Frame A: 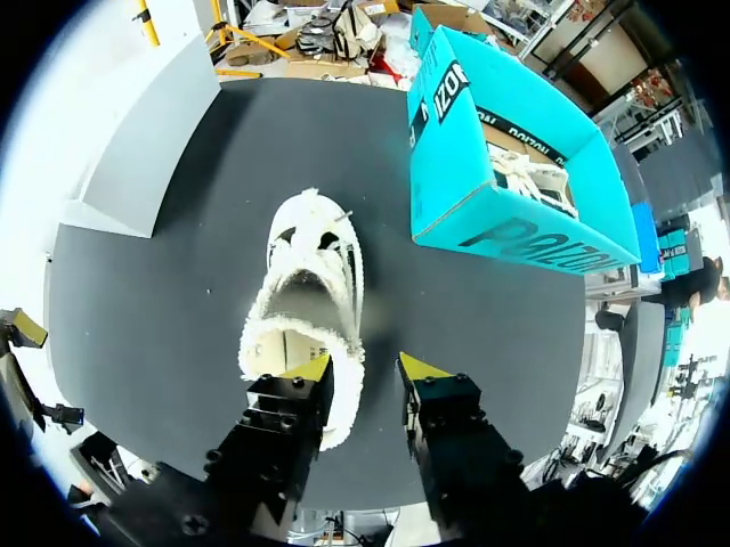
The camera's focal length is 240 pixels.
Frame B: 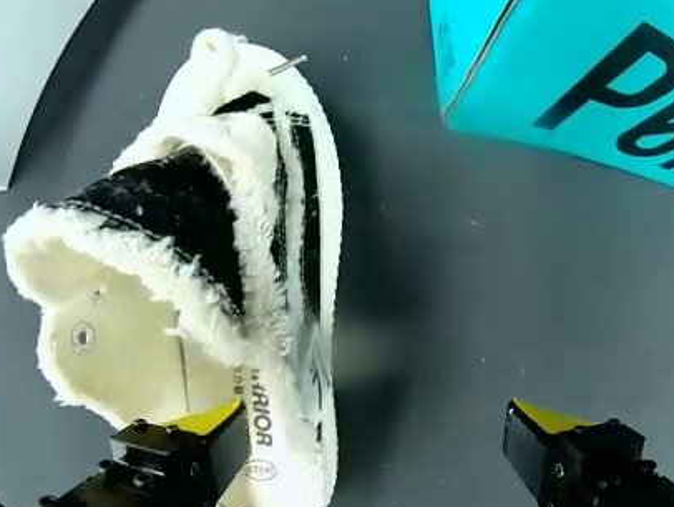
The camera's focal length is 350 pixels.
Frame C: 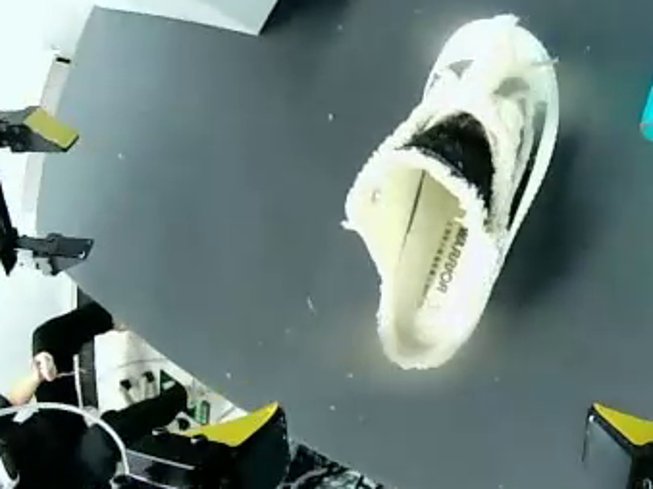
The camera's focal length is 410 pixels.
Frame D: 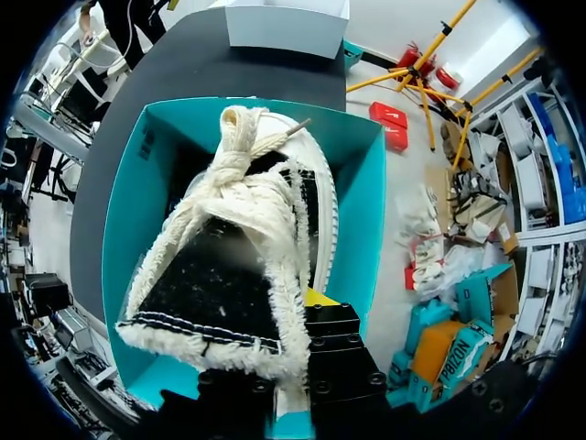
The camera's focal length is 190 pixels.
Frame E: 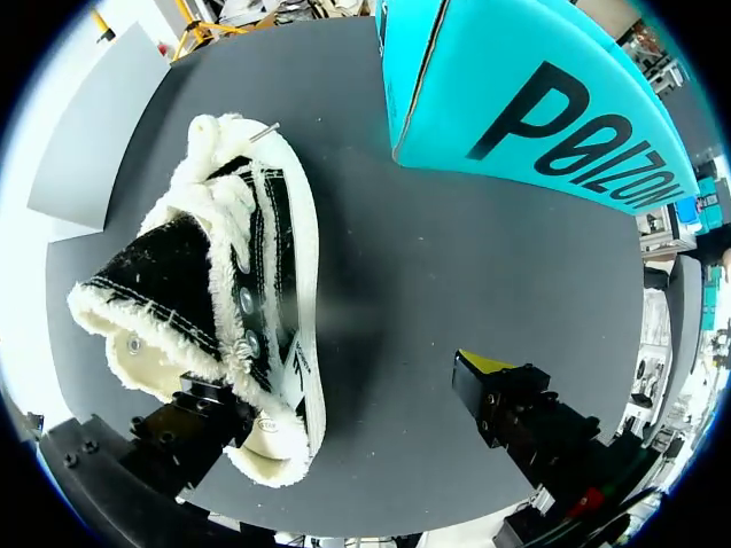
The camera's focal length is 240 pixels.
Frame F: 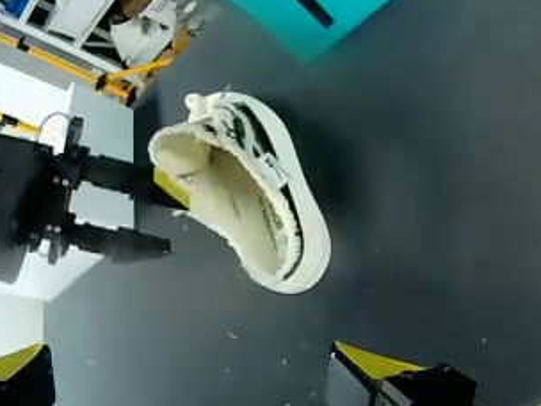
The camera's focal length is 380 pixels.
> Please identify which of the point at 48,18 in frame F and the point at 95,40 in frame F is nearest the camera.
the point at 48,18 in frame F
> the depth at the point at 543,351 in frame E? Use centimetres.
17.0 cm
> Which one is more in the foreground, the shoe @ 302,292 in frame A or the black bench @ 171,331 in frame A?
the shoe
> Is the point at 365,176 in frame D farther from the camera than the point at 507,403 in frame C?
no
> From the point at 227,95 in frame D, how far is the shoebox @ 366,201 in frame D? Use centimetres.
35.4 cm
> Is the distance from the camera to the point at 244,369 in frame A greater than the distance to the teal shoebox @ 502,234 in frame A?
no
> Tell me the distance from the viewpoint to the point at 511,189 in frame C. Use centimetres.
20.0 cm
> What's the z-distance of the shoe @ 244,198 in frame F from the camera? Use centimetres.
38.7 cm
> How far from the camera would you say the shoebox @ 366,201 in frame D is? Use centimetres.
19.5 cm
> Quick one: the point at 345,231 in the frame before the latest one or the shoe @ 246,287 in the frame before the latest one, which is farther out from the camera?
the point at 345,231 in the frame before the latest one
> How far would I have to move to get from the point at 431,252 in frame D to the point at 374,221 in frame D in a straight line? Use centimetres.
119.0 cm
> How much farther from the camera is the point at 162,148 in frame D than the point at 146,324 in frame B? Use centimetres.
8.8 cm
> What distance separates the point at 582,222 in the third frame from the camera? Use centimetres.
26.0 cm
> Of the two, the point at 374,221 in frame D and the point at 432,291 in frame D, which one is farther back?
the point at 432,291 in frame D
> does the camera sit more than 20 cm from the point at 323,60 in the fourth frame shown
yes
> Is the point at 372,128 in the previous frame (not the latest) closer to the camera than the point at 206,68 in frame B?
no
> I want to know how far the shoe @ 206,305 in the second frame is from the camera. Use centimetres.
6.9 cm
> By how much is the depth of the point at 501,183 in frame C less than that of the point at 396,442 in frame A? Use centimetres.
4.8 cm
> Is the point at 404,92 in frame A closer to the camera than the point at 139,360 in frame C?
yes
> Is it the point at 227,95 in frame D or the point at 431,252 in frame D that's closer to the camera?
the point at 227,95 in frame D
